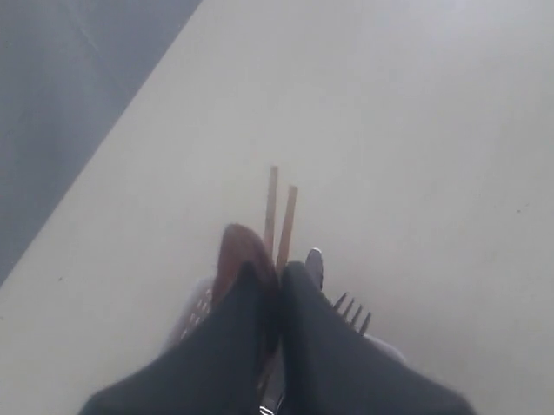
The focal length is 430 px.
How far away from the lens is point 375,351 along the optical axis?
74mm

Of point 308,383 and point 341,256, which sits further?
point 341,256

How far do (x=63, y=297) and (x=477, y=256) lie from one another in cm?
39.1

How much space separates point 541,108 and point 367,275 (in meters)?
0.219

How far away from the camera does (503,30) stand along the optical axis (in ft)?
1.425

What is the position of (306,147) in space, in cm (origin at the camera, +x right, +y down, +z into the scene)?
(3.0, -6.2, 43.7)

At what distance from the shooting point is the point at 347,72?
0.467m

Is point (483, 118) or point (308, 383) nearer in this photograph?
point (308, 383)

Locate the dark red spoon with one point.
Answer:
[241, 253]

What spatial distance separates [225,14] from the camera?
573 mm

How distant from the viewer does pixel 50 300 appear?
1.455ft

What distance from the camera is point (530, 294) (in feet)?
1.062

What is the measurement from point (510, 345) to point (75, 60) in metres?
0.697

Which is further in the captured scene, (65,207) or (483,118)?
(65,207)

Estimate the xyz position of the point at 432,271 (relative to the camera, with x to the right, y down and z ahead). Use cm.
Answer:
(12.6, 5.1, 35.0)

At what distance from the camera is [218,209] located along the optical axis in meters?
0.433

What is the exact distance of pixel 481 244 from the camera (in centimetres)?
34.9

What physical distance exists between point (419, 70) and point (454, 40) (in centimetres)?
5.1
